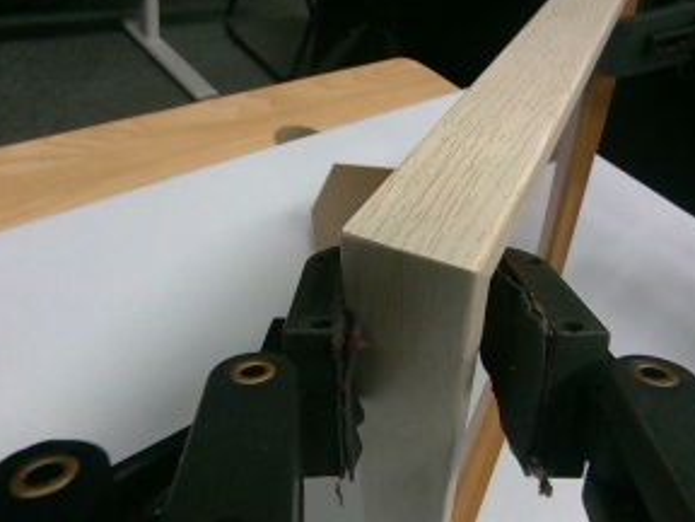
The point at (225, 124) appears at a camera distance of 455mm.
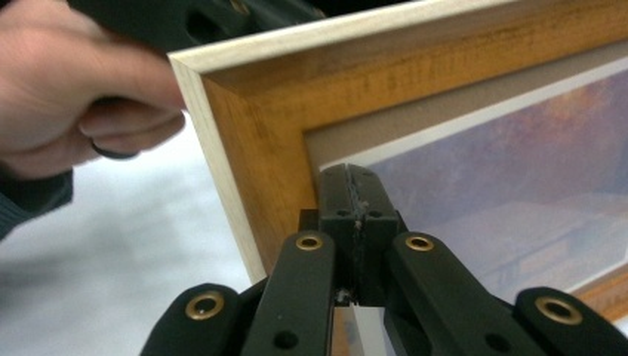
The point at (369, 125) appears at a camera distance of 93mm.
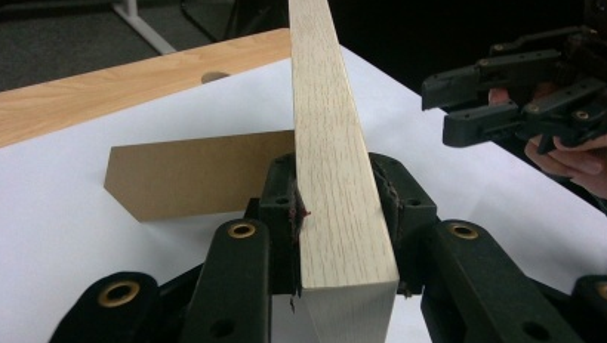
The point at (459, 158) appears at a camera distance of 445mm.
